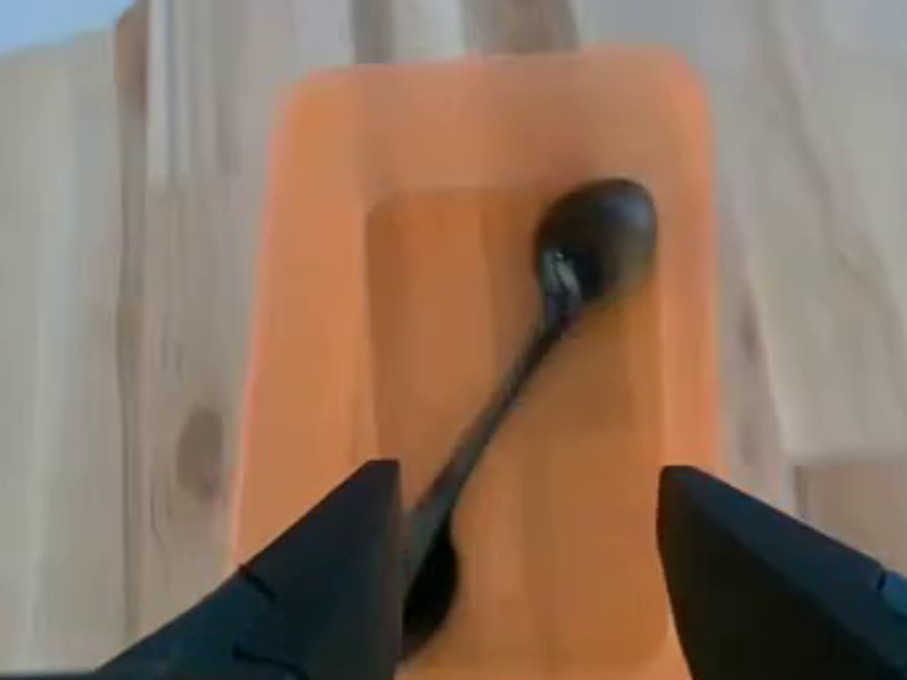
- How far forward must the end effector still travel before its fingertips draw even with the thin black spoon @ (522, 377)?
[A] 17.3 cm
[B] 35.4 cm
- A
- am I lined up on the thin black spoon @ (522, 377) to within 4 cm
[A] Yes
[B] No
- B
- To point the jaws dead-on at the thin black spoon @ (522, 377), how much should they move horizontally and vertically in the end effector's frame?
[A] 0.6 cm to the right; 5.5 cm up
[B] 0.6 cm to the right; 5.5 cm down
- B
